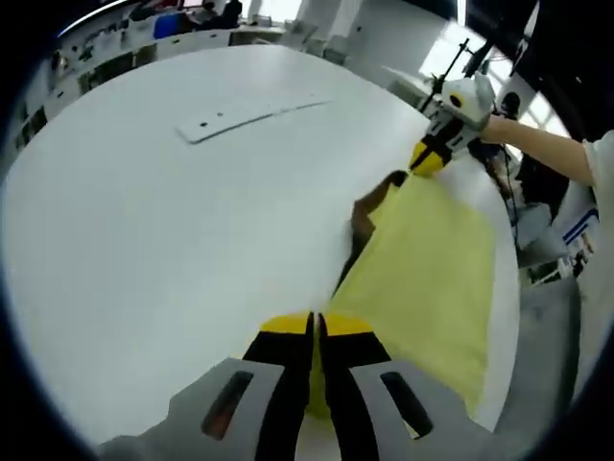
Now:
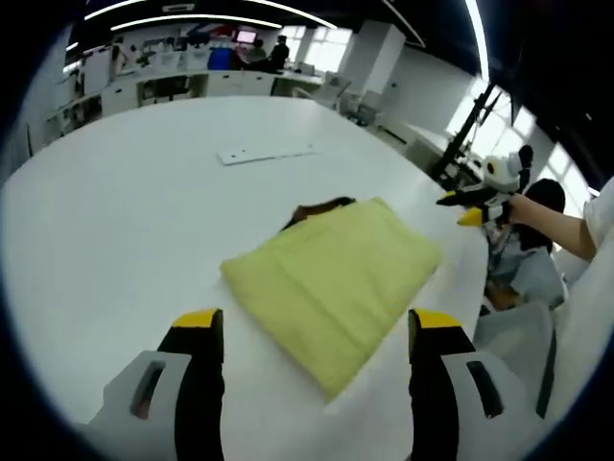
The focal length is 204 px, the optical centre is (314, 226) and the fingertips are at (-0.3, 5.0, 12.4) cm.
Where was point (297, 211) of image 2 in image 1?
[355, 212]
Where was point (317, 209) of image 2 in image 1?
[372, 201]
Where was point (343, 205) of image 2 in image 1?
[397, 185]
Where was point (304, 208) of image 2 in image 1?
[360, 205]
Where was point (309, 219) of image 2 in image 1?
[376, 222]
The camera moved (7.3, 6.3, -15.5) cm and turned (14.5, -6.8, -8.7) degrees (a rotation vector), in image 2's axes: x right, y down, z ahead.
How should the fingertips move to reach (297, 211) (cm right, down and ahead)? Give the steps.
Same point in image 1: (355, 212)
Lens distortion: small
With the camera's turn undone = (355, 212) rotated by (-14.5, 6.8, 8.7) degrees = (380, 273)
Disparity in x = 380 - 297 = 83 px
Pixels from centre = 380 - 314 = 66 px
Depth = (focal length * move right - pixels from centre * move ahead) / disparity = (204 * 7.3 - 66 * (-15.5)) / 83 = (1489.2 - (-1023)) / 83 = 2512.2 / 83 = 30.3 cm
Right of the camera = (x - centre x) * depth / focal length = (297 - 314) * 30.3 / 204 = -2.5 cm
Down from the camera = (y - centre y) * depth / focal length = (211 - 226) * 30.3 / 204 = -2.2 cm
Offset = (right, down, depth) - fingertips = (-2.5, -2.2, 30.3) - (-0.3, 5.0, 12.4) = (-2.2, -7.2, 17.9) cm
Would the fingertips close on that exact spot? no
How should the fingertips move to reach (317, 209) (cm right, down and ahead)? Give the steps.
Same point in image 1: (372, 201)
Lens distortion: small
With the camera's turn undone = (372, 201) rotated by (-14.5, 6.8, 8.7) degrees = (399, 264)
Disparity in x = 399 - 317 = 82 px
Pixels from centre = 399 - 314 = 85 px
Depth = (focal length * move right - pixels from centre * move ahead) / disparity = (204 * 7.3 - 85 * (-15.5)) / 82 = (1489.2 - (-1317.5)) / 82 = 2806.7 / 82 = 34.2 cm
Right of the camera = (x - centre x) * depth / focal length = (317 - 314) * 34.2 / 204 = 0.5 cm
Down from the camera = (y - centre y) * depth / focal length = (209 - 226) * 34.2 / 204 = -2.9 cm
Offset = (right, down, depth) - fingertips = (0.5, -2.9, 34.2) - (-0.3, 5.0, 12.4) = (0.8, -7.9, 21.8) cm
Would the fingertips close on that exact spot? no
